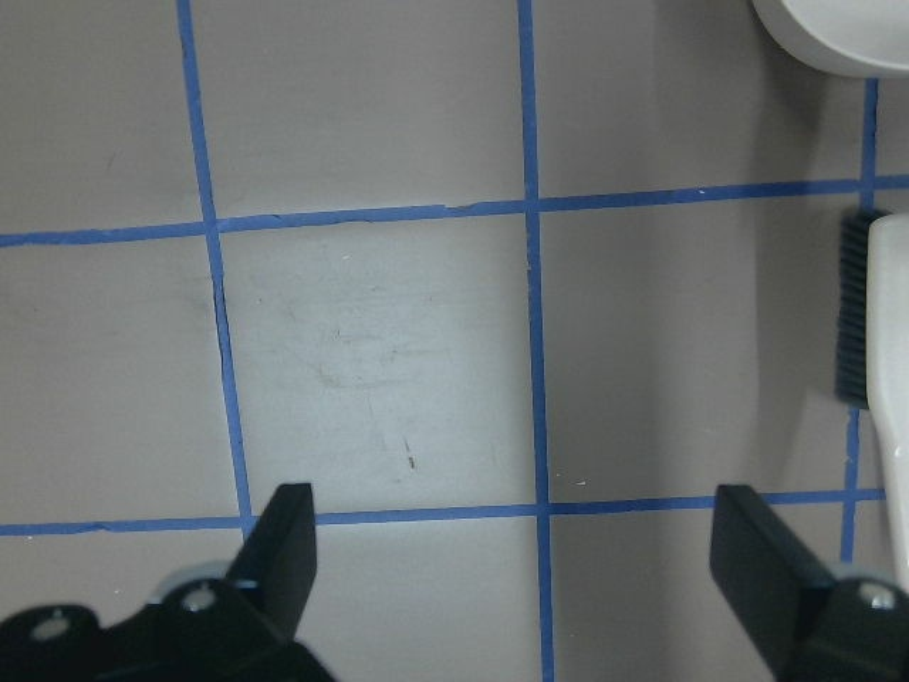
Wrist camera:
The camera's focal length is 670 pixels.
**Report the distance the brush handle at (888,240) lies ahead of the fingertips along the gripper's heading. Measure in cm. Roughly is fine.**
29 cm

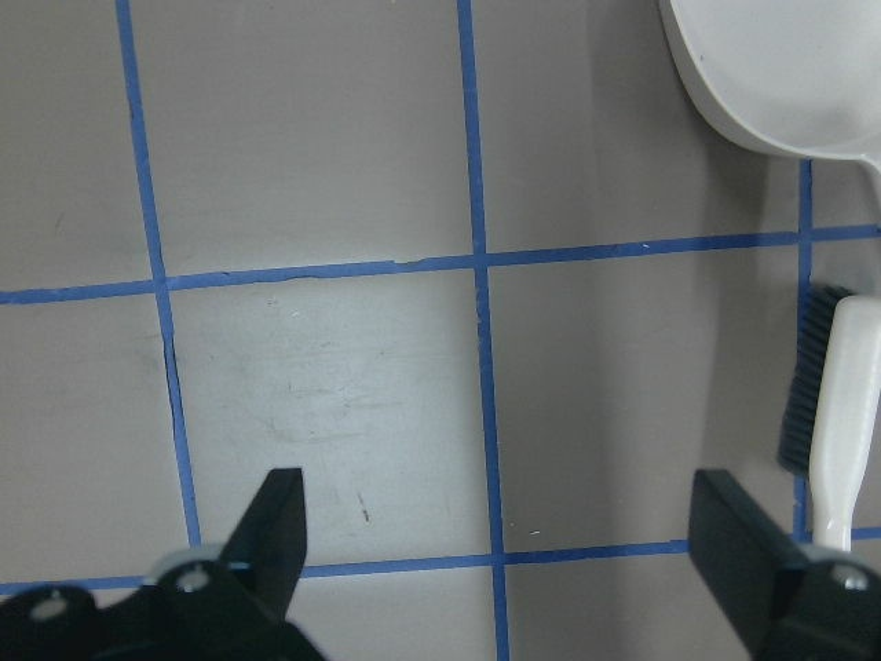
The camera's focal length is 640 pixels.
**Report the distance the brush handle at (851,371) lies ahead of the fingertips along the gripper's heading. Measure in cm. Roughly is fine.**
27 cm

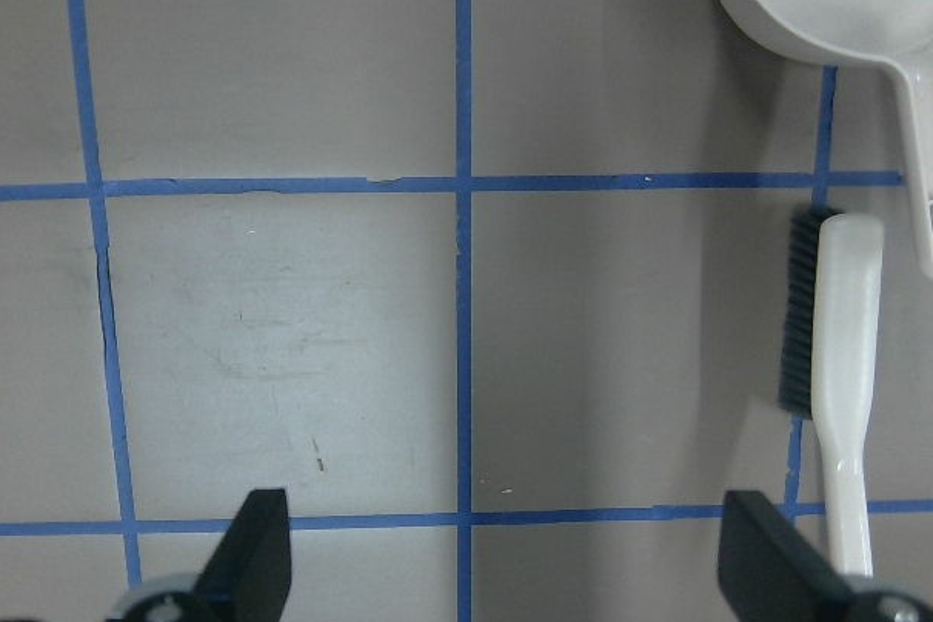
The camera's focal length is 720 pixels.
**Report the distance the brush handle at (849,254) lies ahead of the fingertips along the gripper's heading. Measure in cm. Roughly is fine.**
29 cm

